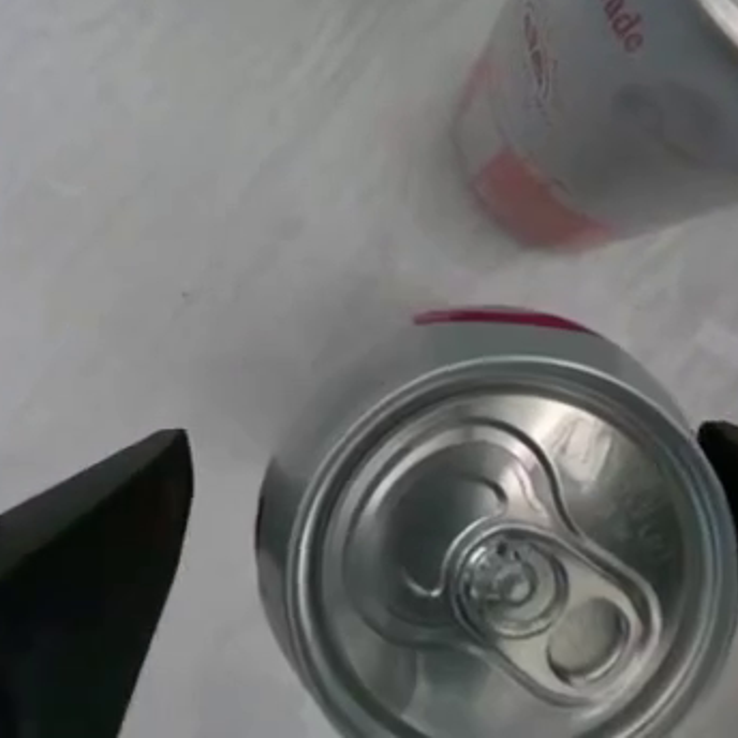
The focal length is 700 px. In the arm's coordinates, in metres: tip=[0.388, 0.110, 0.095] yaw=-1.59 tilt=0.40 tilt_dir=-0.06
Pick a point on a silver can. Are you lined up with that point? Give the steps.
Silver can: at (496, 558)
Spot straight below the gripper: (444, 472)
Error right in the image ≈ 0.007 m
Error up in the image ≈ -0.011 m
Image right, in the arm's axes = (cos(yaw), sin(yaw)) = (cos(-1.59), sin(-1.59)) = (-0.019, -1.000)
Image up, in the arm's axes = (-sin(yaw), cos(yaw)) = (1.000, -0.019)
Move = error right × image right + error up × image up = 0.007 × (-0.019, -1.000) + (-0.011) × (1.000, -0.019) = (-0.011, -0.007) m
New position = tip + move = (0.388, 0.110) + (-0.011, -0.007) = (0.377, 0.103) m
Length of the move = √((-0.011)² + (-0.007)²) = 0.013 m
Lined up (within 0.02 m)? 0.013 < 0.02, so yes
